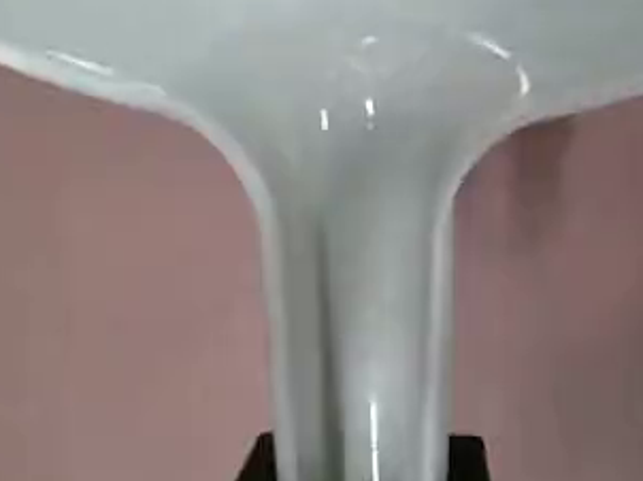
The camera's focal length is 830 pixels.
<question>closer one? the surface at (x=294, y=209) / the surface at (x=622, y=288)</question>
<answer>The surface at (x=294, y=209) is closer to the camera.</answer>
<question>Which lies at a shorter distance from the camera: the surface at (x=279, y=426) or the surface at (x=86, y=239)?</question>
<answer>The surface at (x=279, y=426) is nearer.</answer>
<question>Which is closer to the camera if you compare the surface at (x=616, y=371) and the surface at (x=160, y=45)?</question>
<answer>Going with the surface at (x=160, y=45).</answer>
<question>Distance of the surface at (x=533, y=299) from the lens?</question>
<answer>The camera is 24.2 centimetres from the surface at (x=533, y=299).</answer>
<question>Using depth, how far is the surface at (x=86, y=239) from the surface at (x=279, y=426)?</question>
<answer>That's roughly 14.4 centimetres.</answer>
